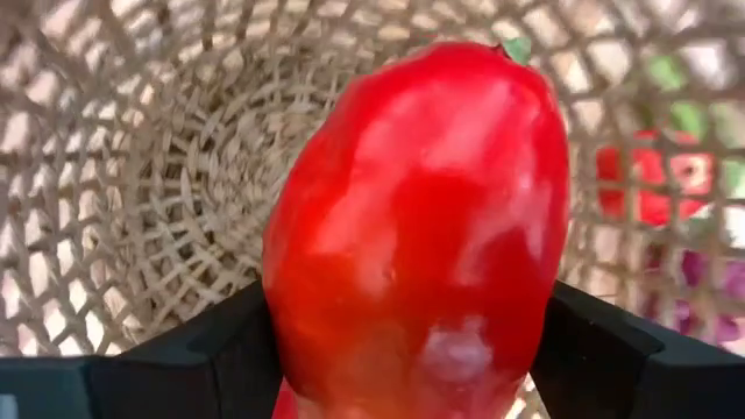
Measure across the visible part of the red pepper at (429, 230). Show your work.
True size ≈ 6.3 cm
Endpoints: (265, 230), (566, 230)
Size in the image = 566 - 265 = 301 px
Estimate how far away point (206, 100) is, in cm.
27.0
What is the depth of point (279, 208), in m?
0.08
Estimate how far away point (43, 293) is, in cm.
19.6
